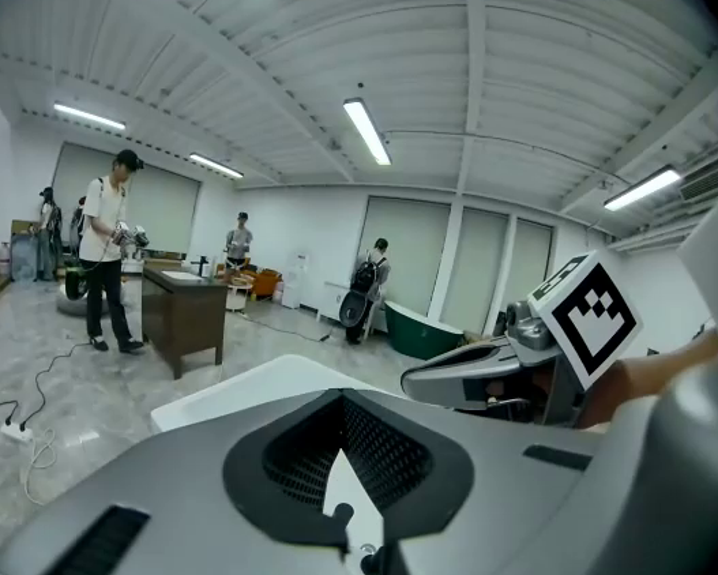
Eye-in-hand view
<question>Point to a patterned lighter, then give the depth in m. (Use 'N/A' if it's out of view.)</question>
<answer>N/A</answer>
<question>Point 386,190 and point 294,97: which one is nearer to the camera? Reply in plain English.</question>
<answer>It looks like point 294,97 is nearer.</answer>
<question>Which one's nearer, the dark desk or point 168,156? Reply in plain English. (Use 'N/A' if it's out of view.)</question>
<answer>Closer: the dark desk</answer>
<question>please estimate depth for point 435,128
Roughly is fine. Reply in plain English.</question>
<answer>About 2.1 meters.</answer>
